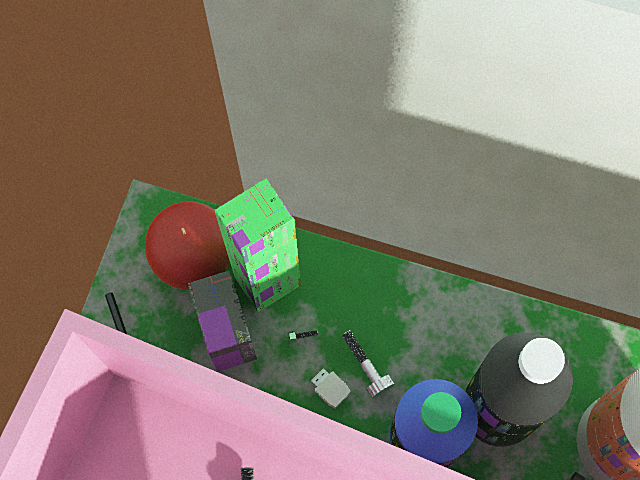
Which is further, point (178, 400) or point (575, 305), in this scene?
point (575, 305)

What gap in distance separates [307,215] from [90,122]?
38.4 cm

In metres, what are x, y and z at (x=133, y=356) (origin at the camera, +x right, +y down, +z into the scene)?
(-0.138, 0.086, 0.830)

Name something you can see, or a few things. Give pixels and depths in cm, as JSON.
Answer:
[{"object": "plug", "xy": [330, 388], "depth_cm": 98.1}, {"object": "bottle", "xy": [519, 387], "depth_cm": 81.1}]

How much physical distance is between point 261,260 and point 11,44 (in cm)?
110.0

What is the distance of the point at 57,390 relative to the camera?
0.855 metres

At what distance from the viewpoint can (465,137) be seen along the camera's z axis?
1268 mm

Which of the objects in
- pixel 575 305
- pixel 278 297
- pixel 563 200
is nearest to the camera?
pixel 278 297

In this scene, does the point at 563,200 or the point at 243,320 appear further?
the point at 563,200

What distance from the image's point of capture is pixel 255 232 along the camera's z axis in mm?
839

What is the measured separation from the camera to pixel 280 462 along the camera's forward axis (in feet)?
3.182

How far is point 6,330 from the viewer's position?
5.515ft

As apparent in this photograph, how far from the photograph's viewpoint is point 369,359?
3.236ft

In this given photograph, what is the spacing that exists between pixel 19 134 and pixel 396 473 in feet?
3.722

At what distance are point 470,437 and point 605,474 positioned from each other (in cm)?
13.3

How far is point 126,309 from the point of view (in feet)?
3.333

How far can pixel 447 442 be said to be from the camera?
87.0cm

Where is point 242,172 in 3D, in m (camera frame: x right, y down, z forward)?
(-0.112, -0.097, 1.616)
